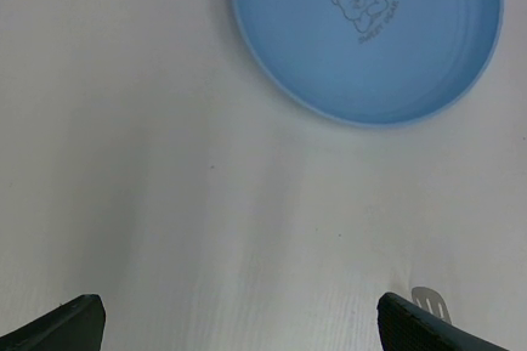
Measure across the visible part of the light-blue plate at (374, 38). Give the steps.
Actual size ≈ 18.7 cm
Edge pixels: (245, 39), (497, 39)
Size in the image = 497 - 245 = 252 px
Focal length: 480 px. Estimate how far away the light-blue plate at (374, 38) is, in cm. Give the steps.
Depth = focal length × actual size / size in the image = 480 × 18.7 / 252 = 35.6 cm
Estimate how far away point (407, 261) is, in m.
0.35
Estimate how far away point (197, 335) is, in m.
0.33
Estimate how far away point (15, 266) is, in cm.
31.3
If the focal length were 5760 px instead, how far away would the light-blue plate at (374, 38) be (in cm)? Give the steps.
Depth = focal length × actual size / size in the image = 5760 × 18.7 / 252 = 427.4 cm
